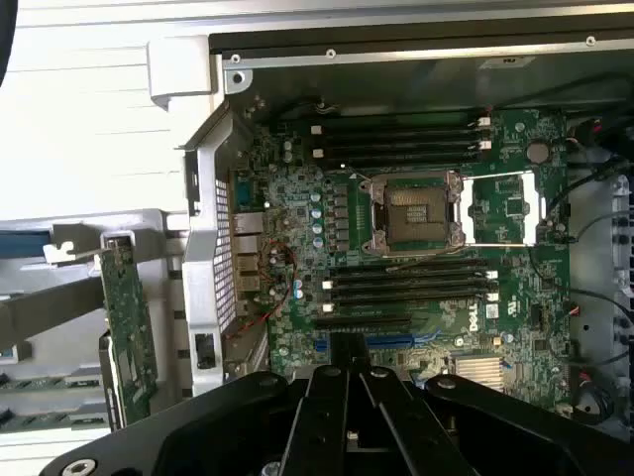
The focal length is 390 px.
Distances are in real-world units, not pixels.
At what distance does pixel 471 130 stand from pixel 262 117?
185 mm

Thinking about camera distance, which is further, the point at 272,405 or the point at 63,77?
the point at 63,77

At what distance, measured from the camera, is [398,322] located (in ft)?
1.174

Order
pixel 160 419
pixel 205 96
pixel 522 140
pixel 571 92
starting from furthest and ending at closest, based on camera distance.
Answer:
1. pixel 522 140
2. pixel 571 92
3. pixel 205 96
4. pixel 160 419

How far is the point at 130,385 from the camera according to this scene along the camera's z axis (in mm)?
316

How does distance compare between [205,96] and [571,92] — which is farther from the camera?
[571,92]

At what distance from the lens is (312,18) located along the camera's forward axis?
362mm

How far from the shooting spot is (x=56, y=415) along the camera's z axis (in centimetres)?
37.0

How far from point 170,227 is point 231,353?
0.166m

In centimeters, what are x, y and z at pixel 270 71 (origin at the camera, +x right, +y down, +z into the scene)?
(-2.5, -9.4, 21.3)

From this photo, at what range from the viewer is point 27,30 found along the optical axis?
363 mm

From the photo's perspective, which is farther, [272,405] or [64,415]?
[64,415]

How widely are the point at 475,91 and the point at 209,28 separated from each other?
247 mm

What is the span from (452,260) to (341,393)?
0.931ft

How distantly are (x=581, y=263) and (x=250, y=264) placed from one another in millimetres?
316

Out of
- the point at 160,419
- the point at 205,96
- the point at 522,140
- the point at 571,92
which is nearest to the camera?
the point at 160,419

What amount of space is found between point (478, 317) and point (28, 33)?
0.500 meters

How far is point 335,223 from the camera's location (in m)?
0.355

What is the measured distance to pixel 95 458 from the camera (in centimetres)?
7.4

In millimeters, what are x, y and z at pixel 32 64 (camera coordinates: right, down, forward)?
(-270, -168, 366)

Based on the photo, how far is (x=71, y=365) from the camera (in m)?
0.376

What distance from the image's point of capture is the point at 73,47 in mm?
364

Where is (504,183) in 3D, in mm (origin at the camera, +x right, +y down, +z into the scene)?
(172, -54, 354)
